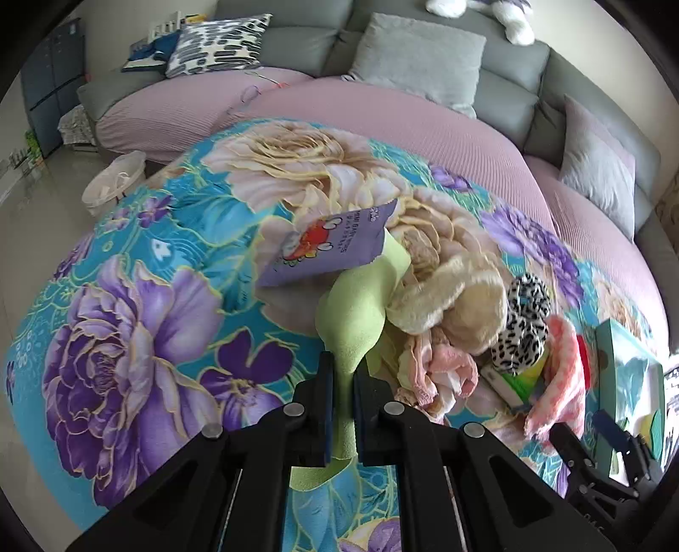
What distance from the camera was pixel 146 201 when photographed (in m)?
0.222

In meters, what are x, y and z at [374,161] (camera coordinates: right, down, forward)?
(0.047, -0.172, 0.311)

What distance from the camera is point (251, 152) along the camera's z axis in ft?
0.932

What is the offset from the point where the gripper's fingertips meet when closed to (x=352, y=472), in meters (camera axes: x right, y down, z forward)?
(0.009, 0.079, 0.006)

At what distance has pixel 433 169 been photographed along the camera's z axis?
1.095 ft

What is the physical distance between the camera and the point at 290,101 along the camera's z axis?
1.444 feet

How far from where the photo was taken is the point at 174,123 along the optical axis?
48.1 cm

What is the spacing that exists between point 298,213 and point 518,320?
0.664ft

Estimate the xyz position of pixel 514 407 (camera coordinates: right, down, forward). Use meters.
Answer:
(0.145, 0.095, 0.163)

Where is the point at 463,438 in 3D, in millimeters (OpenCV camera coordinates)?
(36, 43, 61)

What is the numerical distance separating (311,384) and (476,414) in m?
0.151

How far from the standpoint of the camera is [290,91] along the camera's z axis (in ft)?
1.590

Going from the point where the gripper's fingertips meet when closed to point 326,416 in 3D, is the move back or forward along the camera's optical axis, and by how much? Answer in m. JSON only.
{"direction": "back", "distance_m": 0.055}

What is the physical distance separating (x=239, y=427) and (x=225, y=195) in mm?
211

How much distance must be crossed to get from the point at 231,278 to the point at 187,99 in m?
0.698

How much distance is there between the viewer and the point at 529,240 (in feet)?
0.943

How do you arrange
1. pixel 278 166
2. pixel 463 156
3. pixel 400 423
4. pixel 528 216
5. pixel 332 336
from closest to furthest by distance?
pixel 400 423 → pixel 332 336 → pixel 278 166 → pixel 528 216 → pixel 463 156

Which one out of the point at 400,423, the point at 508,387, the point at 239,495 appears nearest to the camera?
the point at 239,495

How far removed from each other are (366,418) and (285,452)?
0.028m

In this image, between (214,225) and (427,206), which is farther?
(427,206)

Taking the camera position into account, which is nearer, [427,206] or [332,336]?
[332,336]

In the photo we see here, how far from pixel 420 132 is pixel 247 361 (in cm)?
48.3

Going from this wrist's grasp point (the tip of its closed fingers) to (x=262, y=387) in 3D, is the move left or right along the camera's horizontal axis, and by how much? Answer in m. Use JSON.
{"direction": "left", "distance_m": 0.049}

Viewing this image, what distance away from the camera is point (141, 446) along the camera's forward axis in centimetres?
11.5

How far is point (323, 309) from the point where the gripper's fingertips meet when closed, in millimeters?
27

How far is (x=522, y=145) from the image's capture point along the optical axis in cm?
65.3

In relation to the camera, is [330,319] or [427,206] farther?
[427,206]
